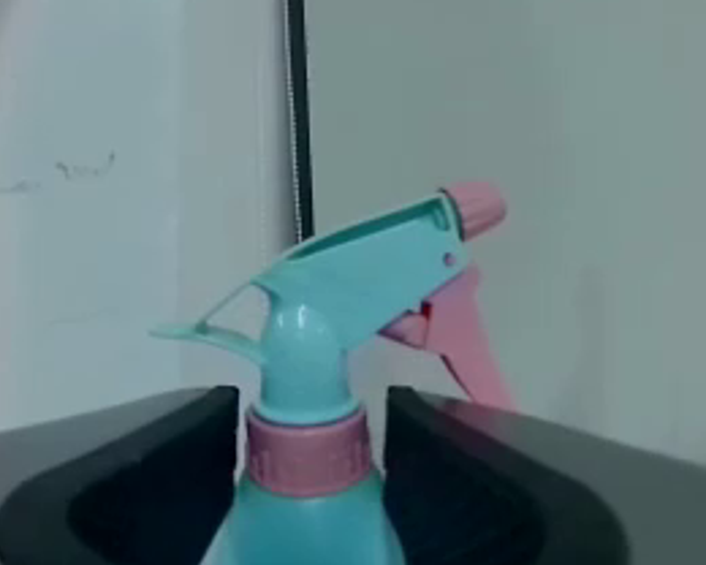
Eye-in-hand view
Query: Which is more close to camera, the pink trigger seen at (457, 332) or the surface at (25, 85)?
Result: Looks like the pink trigger seen at (457, 332).
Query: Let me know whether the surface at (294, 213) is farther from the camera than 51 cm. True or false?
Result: false
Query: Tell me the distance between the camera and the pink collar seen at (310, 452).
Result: The depth is 10.0 cm.
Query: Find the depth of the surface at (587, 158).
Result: 30.5 cm, roughly.
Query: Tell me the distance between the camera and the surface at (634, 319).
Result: 31.1 cm, roughly.
